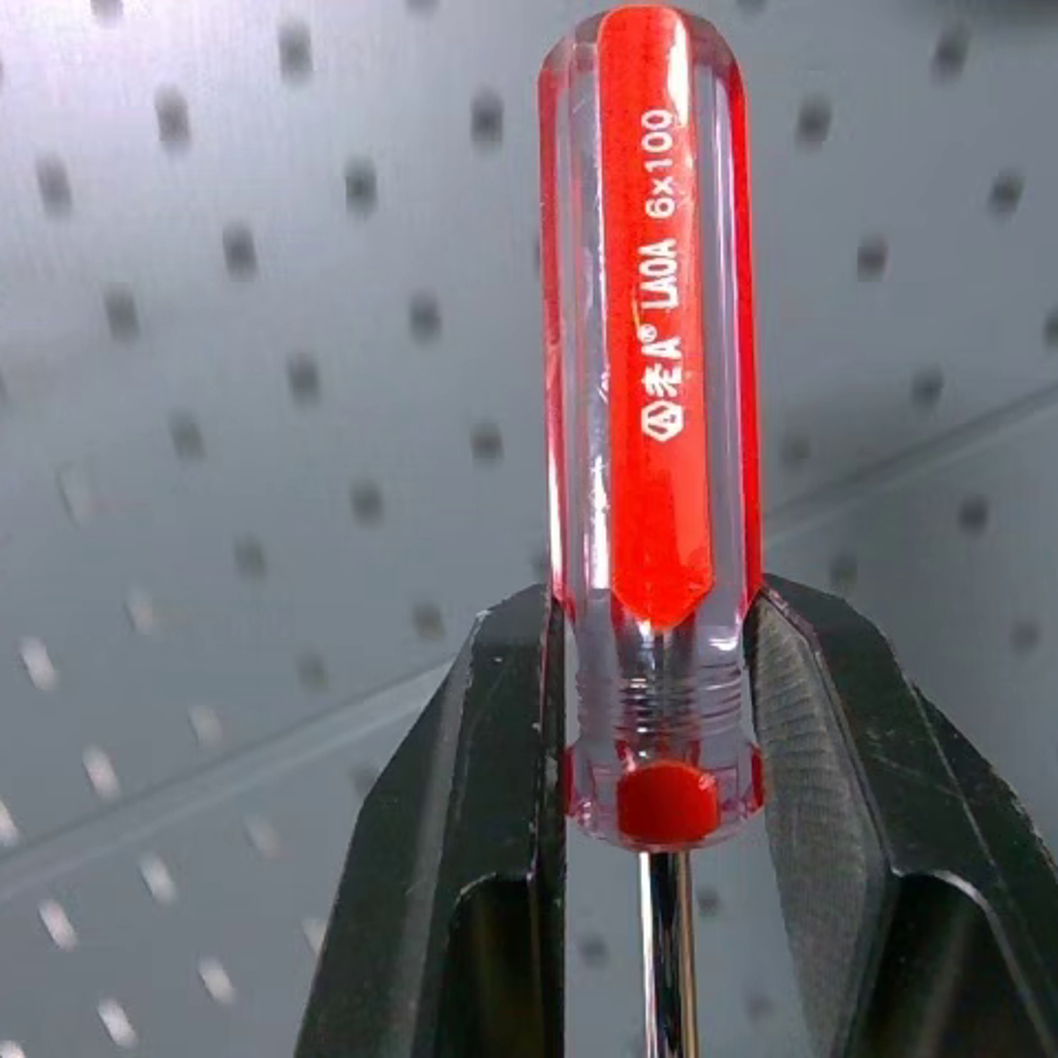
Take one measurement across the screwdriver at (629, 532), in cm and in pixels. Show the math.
True size: about 2.3 cm
Opposite edges: (552, 535), (759, 529)
Size in pixels = sqrt((759 - 552)^2 + (535 - 529)^2) = 207 px
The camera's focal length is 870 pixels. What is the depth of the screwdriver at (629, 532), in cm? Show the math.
Distance = focal length * true size / size in pixels = 870 * 2.3 / 207 = 9.7 cm
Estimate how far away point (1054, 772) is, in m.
0.189
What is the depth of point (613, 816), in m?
0.095
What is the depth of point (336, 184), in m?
0.168
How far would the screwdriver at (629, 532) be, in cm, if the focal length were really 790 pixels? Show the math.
Distance = focal length * true size / size in pixels = 790 * 2.3 / 207 = 8.8 cm
